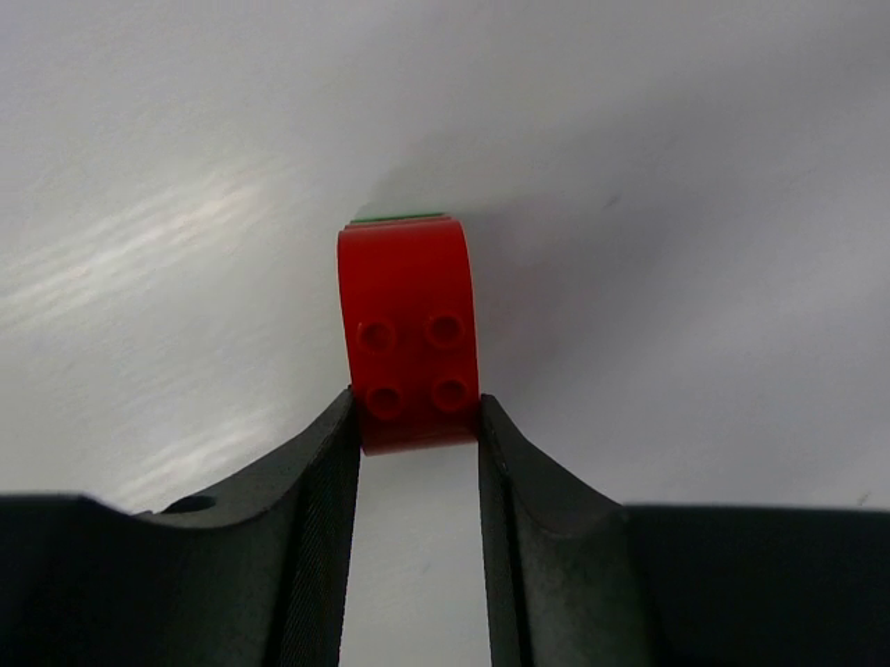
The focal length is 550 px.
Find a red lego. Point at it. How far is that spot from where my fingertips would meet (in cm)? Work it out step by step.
Where the fingertips would meet: pixel (421, 401), depth ≈ 14.9 cm
Red lego: pixel (406, 285), depth ≈ 12.6 cm
Forward = object depth − fingertip depth = 12.6 − 14.9 = -2.3 cm
Right of the fingertips ≈ -0.2 cm
Down from the fingertips ≈ -3.0 cm
Distance = √(forward² + right² + down²) = √((-2.3)² + (-0.2)² + (-3.0)²) = 3.8 cm
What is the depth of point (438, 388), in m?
0.134
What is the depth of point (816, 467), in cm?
22.0
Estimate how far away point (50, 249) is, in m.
0.179
